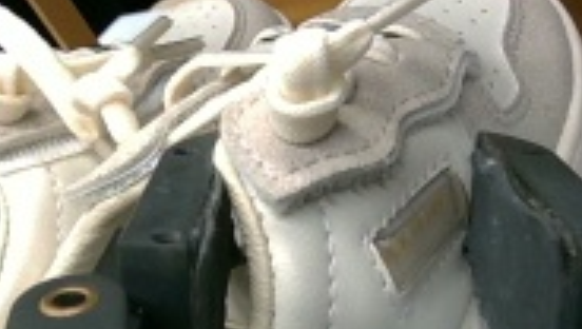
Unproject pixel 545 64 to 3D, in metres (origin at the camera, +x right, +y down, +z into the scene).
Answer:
(0.048, -0.019, 0.129)

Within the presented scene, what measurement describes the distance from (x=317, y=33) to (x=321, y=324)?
0.120 ft

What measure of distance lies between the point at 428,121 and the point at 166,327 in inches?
1.93

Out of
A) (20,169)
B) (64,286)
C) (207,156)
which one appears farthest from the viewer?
(20,169)

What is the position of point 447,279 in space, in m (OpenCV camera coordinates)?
(0.021, 0.016, 0.094)

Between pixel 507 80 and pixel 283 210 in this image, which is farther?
pixel 507 80

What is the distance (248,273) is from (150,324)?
1.8cm

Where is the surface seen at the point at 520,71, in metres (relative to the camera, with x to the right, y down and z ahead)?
(0.042, -0.017, 0.125)

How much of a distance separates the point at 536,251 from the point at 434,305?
0.019 m

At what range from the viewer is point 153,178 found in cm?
8.7

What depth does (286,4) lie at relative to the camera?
19.70 inches

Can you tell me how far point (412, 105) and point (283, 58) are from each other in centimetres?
2.2

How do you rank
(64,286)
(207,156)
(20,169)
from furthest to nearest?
(20,169) → (207,156) → (64,286)

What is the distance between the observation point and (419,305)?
0.091 meters

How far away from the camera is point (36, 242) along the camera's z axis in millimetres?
107

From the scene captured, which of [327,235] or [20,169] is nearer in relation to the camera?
[327,235]

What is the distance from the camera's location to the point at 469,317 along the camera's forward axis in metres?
0.095

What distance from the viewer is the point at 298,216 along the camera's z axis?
0.086 metres

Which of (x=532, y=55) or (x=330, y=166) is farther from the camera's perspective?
(x=532, y=55)

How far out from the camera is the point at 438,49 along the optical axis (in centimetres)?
11.5

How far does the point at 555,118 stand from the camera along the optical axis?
12.3 cm

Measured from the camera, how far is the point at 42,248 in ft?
0.351

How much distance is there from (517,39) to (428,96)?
0.040 m
